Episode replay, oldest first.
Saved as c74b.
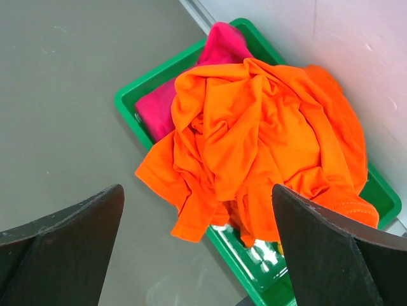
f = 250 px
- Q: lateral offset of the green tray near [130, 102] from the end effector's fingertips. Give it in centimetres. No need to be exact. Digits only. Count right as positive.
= -10
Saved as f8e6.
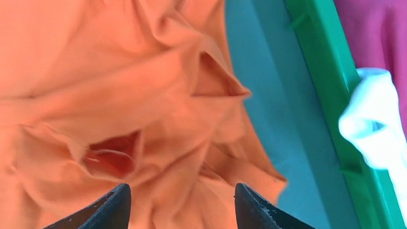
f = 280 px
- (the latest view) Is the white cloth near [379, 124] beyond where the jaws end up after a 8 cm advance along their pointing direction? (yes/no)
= No
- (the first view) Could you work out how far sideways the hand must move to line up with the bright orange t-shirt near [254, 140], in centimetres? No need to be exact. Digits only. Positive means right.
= 6
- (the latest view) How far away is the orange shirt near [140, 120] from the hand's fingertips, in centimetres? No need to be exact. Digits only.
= 7
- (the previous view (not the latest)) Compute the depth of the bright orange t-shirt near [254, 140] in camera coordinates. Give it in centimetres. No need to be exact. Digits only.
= 26
